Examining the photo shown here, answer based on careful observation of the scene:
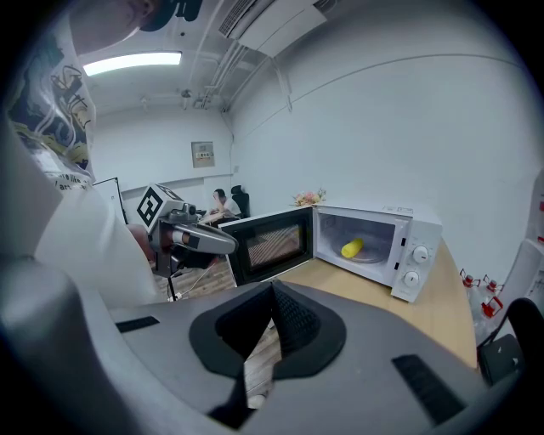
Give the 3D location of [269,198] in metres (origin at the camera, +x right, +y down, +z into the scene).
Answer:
(-0.054, -0.297, 1.976)

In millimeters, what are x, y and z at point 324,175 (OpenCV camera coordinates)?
(521, -424, 1211)

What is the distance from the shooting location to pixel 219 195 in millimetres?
2050

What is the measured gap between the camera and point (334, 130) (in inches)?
39.63

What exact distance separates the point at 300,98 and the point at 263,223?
1.60m

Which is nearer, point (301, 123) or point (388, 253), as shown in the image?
point (388, 253)

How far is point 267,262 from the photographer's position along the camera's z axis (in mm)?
460

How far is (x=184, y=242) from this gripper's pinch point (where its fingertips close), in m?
0.16

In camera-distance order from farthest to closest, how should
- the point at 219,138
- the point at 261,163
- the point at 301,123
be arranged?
1. the point at 219,138
2. the point at 261,163
3. the point at 301,123

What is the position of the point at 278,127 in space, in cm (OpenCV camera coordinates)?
(7.8, -118.7, 150.1)

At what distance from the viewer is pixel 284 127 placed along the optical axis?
56.25 inches

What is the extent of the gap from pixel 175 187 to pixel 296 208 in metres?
2.43

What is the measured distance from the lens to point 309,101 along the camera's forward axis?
42.63 inches

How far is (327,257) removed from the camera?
49.4 centimetres

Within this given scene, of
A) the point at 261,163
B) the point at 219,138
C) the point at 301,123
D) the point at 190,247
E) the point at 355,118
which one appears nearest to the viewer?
the point at 190,247

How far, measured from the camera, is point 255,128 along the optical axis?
6.059 ft

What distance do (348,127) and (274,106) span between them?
1.12m

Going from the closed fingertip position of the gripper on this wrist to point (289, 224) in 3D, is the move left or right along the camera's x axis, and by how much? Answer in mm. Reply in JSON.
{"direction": "right", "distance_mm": 69}

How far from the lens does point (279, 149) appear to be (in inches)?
62.44

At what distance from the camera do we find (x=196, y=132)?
2.02 m

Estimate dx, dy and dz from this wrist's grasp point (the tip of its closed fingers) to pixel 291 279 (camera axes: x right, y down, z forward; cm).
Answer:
(8.0, 18.3, 34.8)

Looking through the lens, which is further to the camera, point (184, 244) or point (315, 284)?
point (315, 284)

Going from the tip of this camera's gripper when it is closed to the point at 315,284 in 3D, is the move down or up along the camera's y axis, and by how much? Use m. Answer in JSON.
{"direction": "down", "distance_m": 0.184}

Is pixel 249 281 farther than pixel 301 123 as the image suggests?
No

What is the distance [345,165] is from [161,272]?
133.9 centimetres

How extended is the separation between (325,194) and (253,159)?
5.750 ft

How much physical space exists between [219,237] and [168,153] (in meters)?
2.65
